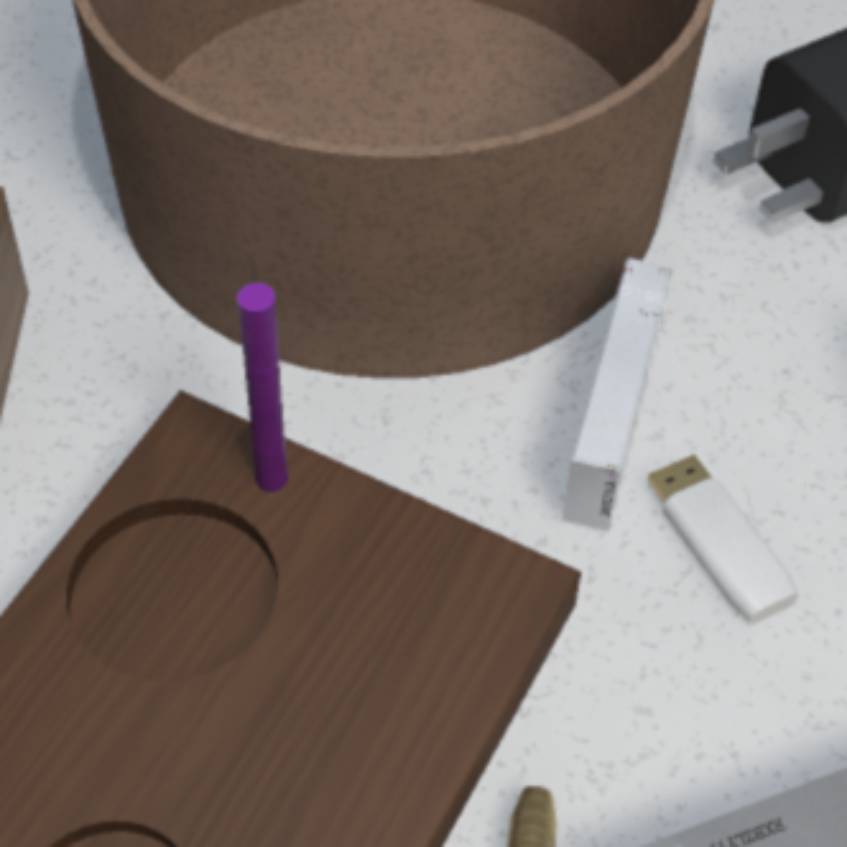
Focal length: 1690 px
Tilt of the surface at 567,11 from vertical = 3 deg
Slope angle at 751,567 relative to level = 0 deg
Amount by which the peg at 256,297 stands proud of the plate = 7 cm
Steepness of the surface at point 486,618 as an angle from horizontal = 0 deg
